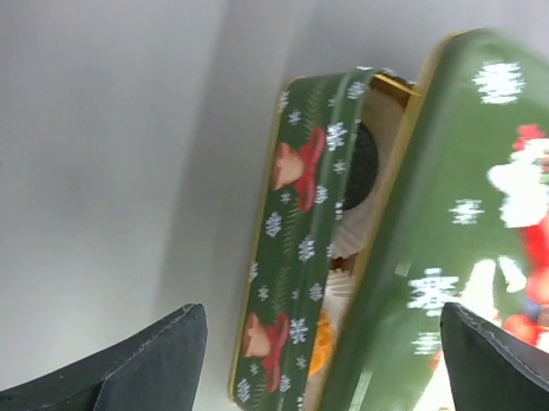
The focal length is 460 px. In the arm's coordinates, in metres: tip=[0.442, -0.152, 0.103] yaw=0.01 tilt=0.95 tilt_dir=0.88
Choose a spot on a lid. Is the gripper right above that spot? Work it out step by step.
Lid: at (531, 181)
Where the gripper would land: (200, 270)
Gap right in the image ≈ 0.073 m
Gap up in the image ≈ 0.041 m
Image right, in the arm's axes = (cos(yaw), sin(yaw)) = (cos(0.01), sin(0.01)) = (1.000, 0.010)
Image up, in the arm's axes = (-sin(yaw), cos(yaw)) = (-0.010, 1.000)
Move = gap right · image right + gap up · image up = 0.073 · (1.000, 0.010) + 0.041 · (-0.010, 1.000) = (0.073, 0.042) m
New position = tip + move = (0.442, -0.152) + (0.073, 0.042) = (0.515, -0.110) m
Distance to move = √(0.073² + 0.042²) = 0.084 m
Lined up (within 0.02 m)? 0.084 ≥ 0.02, so no
